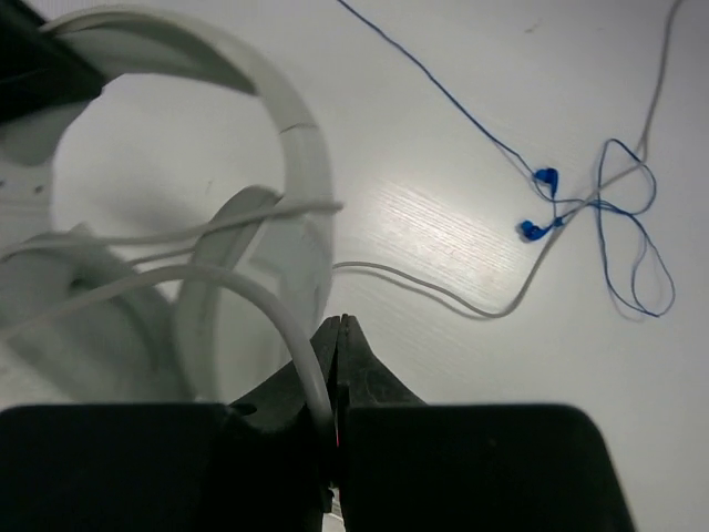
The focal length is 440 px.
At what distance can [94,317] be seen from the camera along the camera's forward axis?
0.220 meters

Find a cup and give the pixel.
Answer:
(249, 310)

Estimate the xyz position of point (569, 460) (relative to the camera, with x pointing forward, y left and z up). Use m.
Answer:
(0.030, -0.015, -0.013)

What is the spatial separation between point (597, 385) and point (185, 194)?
17.92 inches

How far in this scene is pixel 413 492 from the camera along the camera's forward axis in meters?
0.029

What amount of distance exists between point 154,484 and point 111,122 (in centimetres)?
47.9

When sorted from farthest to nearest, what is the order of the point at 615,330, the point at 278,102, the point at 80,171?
the point at 615,330
the point at 80,171
the point at 278,102

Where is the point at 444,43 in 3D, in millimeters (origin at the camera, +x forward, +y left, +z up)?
(465, -94, 241)

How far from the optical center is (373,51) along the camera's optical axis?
456 millimetres

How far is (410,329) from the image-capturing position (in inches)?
16.98

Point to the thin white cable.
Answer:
(277, 302)

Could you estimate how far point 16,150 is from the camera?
0.224 m

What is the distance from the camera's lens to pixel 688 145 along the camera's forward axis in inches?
19.03

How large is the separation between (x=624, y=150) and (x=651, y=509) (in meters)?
0.374

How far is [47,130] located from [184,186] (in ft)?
0.638

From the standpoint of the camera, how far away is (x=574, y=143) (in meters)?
0.469

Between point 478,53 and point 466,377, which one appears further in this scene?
point 478,53

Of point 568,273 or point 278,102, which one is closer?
point 278,102

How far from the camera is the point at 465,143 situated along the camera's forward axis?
45.6 cm
